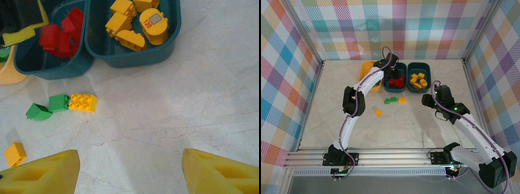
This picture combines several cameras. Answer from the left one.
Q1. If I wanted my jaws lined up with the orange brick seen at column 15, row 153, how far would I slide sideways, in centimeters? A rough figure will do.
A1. 23 cm left

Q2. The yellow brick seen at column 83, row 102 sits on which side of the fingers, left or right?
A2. left

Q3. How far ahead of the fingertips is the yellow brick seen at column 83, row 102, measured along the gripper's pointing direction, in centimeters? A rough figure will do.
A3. 20 cm

